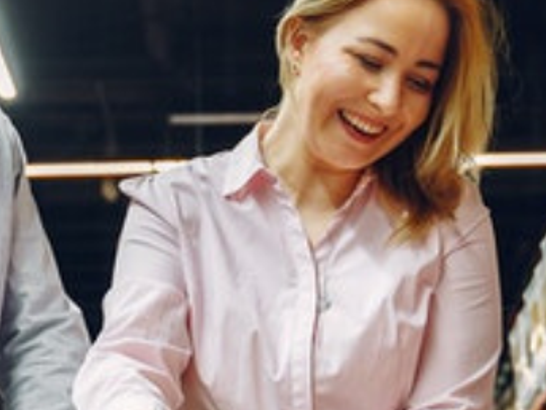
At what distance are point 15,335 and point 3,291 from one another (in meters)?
0.06

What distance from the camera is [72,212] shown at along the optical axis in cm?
1401

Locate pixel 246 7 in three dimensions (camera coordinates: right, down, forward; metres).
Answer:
(-0.17, -1.28, 10.76)

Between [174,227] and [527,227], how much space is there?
1162cm

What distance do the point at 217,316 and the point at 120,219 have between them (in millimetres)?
12105

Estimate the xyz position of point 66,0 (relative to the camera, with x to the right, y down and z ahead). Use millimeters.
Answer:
(-1356, -1338, 10841)

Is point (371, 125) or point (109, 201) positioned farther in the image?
point (109, 201)

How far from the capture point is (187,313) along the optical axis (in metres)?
1.94

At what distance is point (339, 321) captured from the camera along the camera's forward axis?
1.90m

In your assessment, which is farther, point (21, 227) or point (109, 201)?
point (109, 201)

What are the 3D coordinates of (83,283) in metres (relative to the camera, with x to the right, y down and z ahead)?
(-1.71, 0.71, 14.83)

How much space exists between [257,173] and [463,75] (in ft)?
0.91

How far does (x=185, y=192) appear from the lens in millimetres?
2016

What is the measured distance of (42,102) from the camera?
39.1ft

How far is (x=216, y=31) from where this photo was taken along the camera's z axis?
1120 cm

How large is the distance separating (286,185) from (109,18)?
9245 mm

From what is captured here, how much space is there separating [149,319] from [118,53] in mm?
9966

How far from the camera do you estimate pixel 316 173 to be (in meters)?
2.06

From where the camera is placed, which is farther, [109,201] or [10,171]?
[109,201]

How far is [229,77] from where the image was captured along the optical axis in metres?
11.3

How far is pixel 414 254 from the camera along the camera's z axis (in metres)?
1.95
